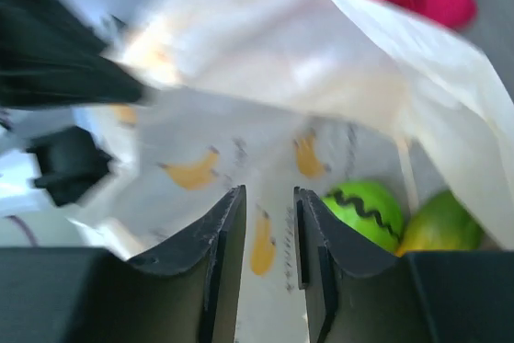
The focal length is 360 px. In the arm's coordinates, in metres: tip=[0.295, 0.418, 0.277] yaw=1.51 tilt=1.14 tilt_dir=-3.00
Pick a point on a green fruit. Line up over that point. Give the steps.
Green fruit: at (364, 214)
Going straight down, the gripper lands at: (359, 218)
Error right in the image ~ 0.004 m
Error up in the image ~ 0.003 m
Image right, in the arm's axes = (cos(yaw), sin(yaw)) = (cos(1.51), sin(1.51)) = (0.061, 0.998)
Image up, in the arm's axes = (-sin(yaw), cos(yaw)) = (-0.998, 0.061)
Move = error right * image right + error up * image up = 0.004 * (0.061, 0.998) + 0.003 * (-0.998, 0.061) = (-0.003, 0.004) m
Target = tip + move = (0.295, 0.418) + (-0.003, 0.004) = (0.292, 0.422) m
Distance to move = sqrt((-0.003)**2 + 0.004**2) = 0.005 m
Lined up before the move (within 0.02 m)? 0.005 < 0.02, so yes
